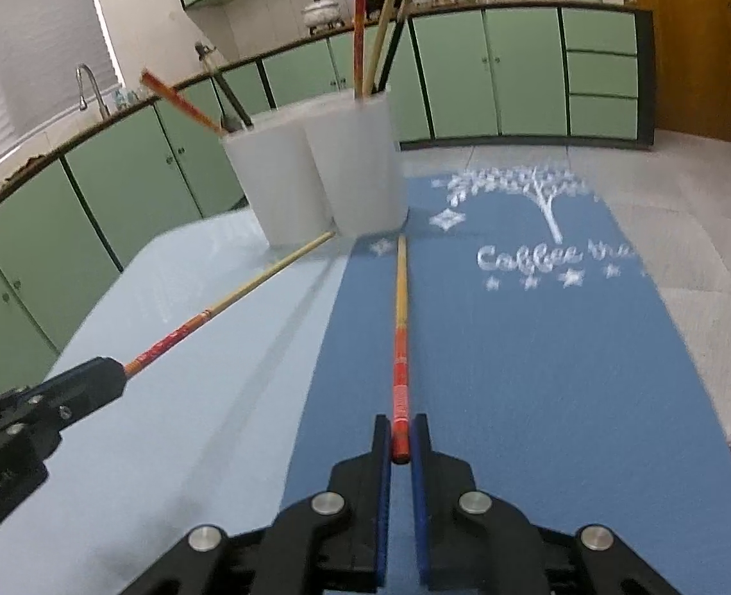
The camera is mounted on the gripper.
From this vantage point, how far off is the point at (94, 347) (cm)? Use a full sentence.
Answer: The camera sees the point at (94, 347) at a depth of 34.5 cm.
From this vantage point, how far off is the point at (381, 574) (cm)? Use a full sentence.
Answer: The camera sees the point at (381, 574) at a depth of 5.9 cm.
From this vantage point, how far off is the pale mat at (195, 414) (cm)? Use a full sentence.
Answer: The camera sees the pale mat at (195, 414) at a depth of 23.3 cm.
